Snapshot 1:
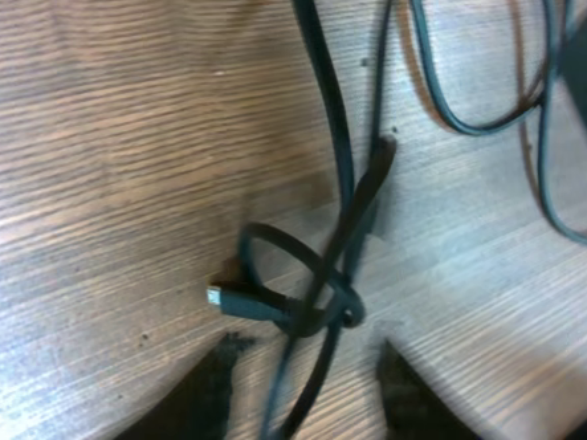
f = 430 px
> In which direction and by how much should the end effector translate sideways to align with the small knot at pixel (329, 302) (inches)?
0.4 to the right
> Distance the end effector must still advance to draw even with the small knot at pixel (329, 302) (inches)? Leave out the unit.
4.2
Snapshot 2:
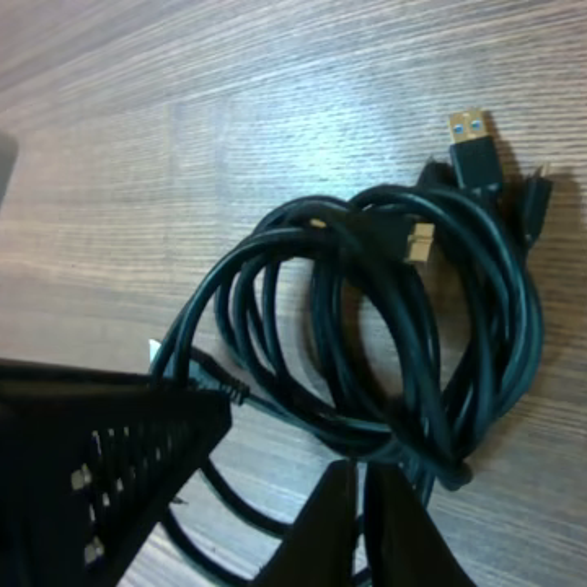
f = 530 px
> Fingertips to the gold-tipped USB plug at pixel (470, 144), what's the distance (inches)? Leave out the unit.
4.8
